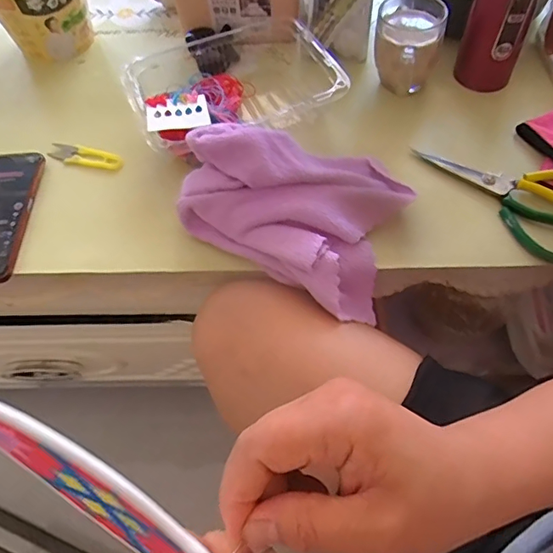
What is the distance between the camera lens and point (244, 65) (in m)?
0.636

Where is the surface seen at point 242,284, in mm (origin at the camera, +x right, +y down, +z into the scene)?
(-31, 7, 461)

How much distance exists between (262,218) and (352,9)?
11.77 inches

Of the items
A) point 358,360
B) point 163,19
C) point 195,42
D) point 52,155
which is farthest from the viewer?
point 163,19

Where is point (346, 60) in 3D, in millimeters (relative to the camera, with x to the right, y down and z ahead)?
(91, -280, 617)

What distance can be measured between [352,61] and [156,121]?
0.912ft

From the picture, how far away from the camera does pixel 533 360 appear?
733 mm

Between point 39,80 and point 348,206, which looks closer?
point 348,206

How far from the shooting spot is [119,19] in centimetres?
70.6

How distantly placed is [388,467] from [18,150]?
21.98 inches

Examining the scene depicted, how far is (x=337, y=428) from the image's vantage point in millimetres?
204

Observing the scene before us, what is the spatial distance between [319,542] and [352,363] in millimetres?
237

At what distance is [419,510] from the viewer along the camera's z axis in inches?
7.83

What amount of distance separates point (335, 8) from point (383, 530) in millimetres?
552

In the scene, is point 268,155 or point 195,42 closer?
point 268,155

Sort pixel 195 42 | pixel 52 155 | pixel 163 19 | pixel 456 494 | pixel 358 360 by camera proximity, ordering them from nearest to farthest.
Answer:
pixel 456 494, pixel 358 360, pixel 52 155, pixel 195 42, pixel 163 19

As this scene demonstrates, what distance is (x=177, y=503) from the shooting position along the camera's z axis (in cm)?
101.6

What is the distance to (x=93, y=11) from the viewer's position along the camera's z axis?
72.2 cm

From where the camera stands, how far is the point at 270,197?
452 millimetres

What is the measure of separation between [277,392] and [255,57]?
1.437 ft

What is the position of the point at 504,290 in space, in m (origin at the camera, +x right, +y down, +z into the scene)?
(0.232, 0.013, 0.495)

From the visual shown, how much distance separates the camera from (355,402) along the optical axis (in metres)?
0.213

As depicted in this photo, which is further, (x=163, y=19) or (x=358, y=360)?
(x=163, y=19)
